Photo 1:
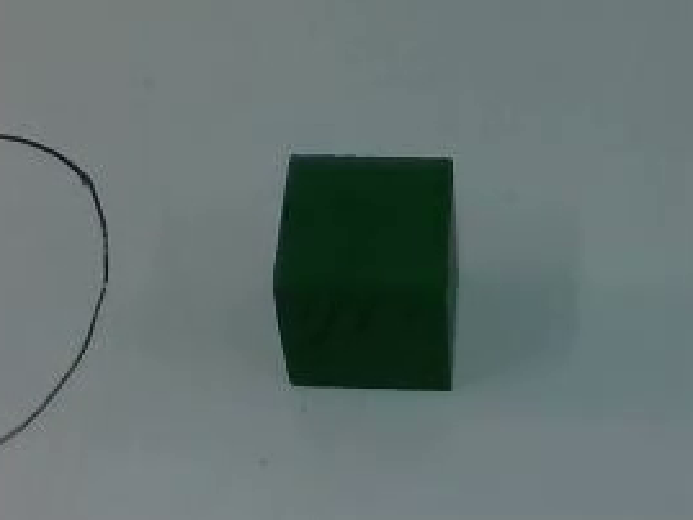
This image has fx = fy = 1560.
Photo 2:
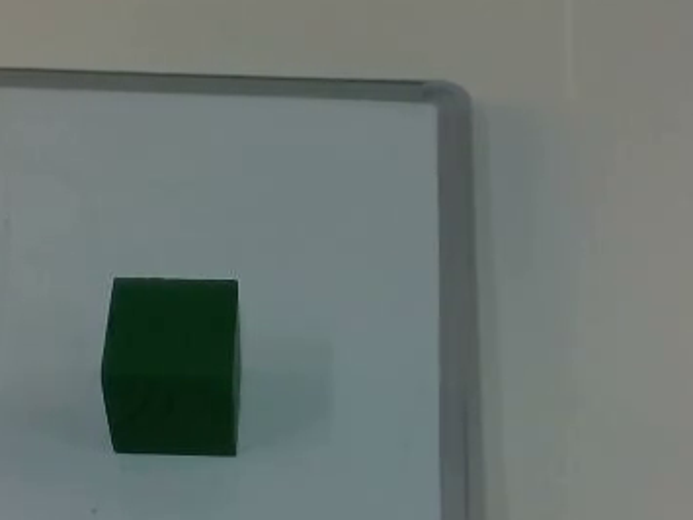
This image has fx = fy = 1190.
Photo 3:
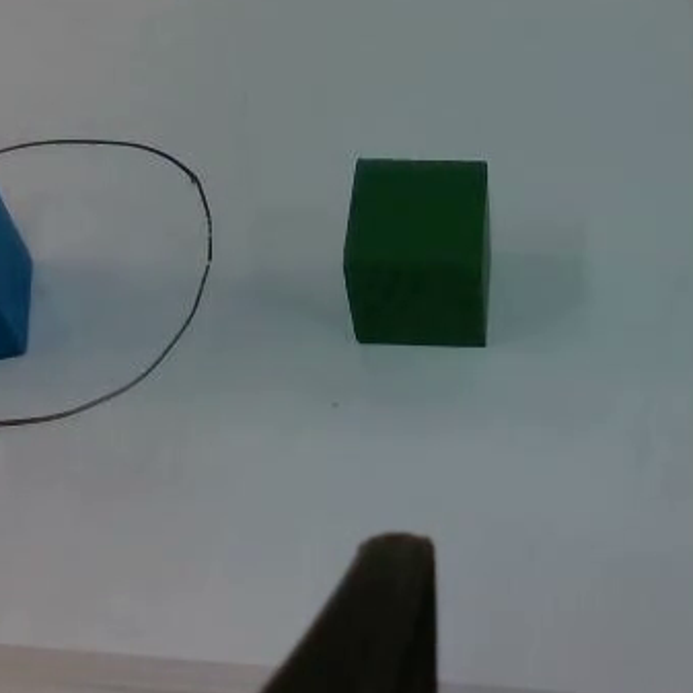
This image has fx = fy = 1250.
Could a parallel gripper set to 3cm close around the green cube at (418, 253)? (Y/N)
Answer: N.
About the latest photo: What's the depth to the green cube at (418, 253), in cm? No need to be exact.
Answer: I'd say 43cm.
